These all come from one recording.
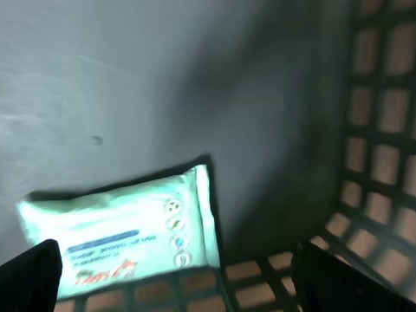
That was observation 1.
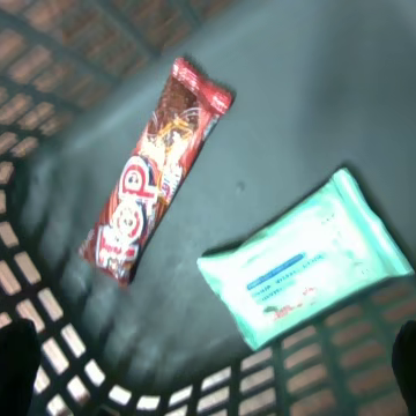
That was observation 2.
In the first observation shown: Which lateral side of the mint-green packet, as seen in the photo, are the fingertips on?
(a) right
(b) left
a
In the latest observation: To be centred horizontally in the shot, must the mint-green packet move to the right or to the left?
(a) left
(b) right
a
